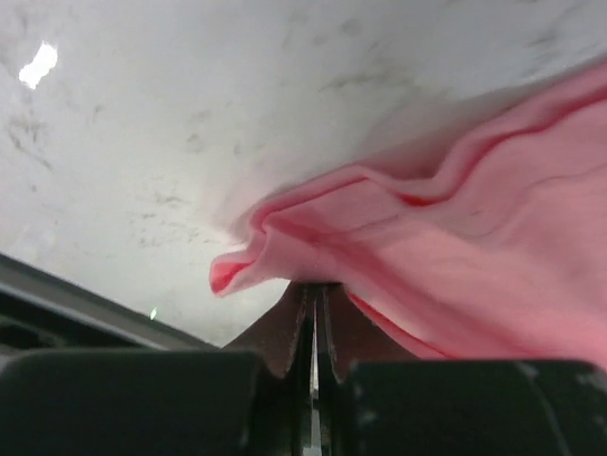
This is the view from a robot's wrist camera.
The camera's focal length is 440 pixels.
Pixel (x=67, y=19) is at a depth of 87 millimetres.
The distance from the camera to pixel (x=548, y=188) is 101 millimetres.
Depth-wise, of pixel (x=526, y=1) and pixel (x=23, y=288), the nearer is pixel (x=526, y=1).
The estimated depth of pixel (x=603, y=222) from the camera is 107 millimetres.
Looking through the camera, pixel (x=222, y=51) is about 87 millimetres away.
